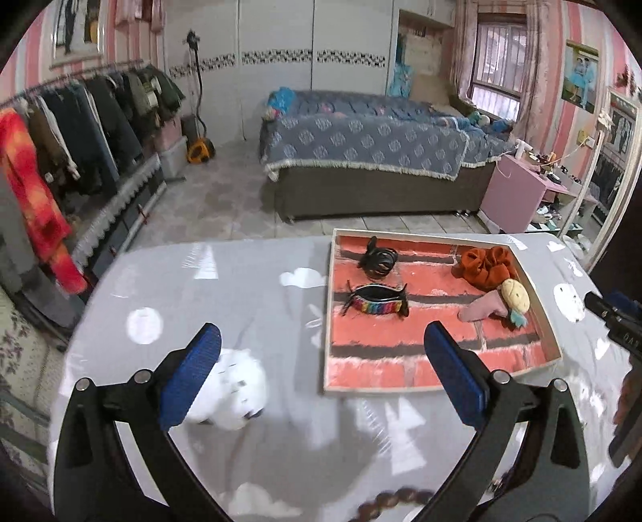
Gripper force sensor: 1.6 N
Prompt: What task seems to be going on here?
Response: The gripper seems to be sorting or picking up small hair accessories at the table.

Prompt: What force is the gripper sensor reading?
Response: 1.6 N

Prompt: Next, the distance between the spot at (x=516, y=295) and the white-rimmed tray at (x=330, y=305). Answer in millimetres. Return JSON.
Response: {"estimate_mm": 267}

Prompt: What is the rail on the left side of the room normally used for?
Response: It is used for hanging up clothes.

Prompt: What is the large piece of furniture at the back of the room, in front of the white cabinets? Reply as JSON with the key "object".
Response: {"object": "bed"}

